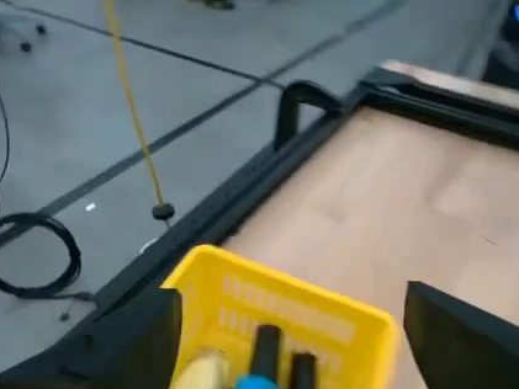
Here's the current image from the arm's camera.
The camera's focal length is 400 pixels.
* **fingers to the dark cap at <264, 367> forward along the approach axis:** 7 centimeters
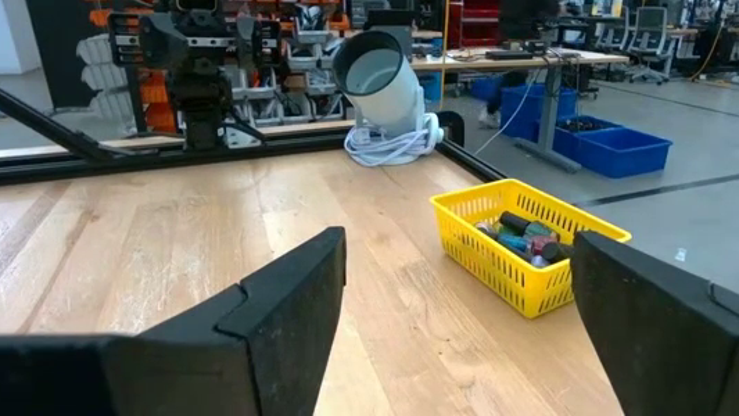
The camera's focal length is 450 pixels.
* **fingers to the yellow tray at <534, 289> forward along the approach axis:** 19 centimeters
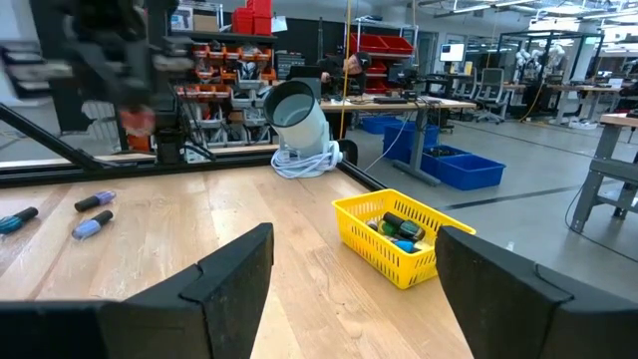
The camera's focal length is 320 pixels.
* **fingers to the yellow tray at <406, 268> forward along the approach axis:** 19 centimeters
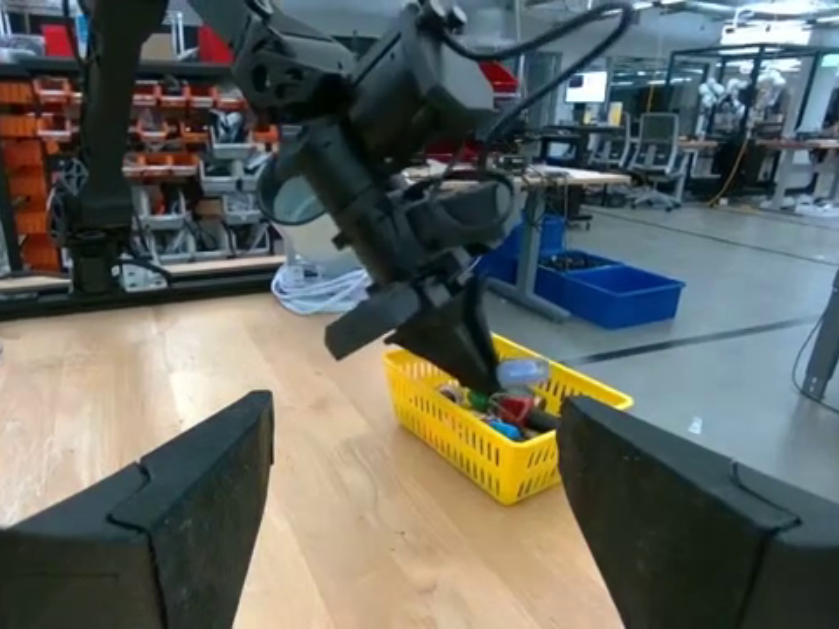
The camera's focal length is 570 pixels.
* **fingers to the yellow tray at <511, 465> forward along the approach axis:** 19 centimeters
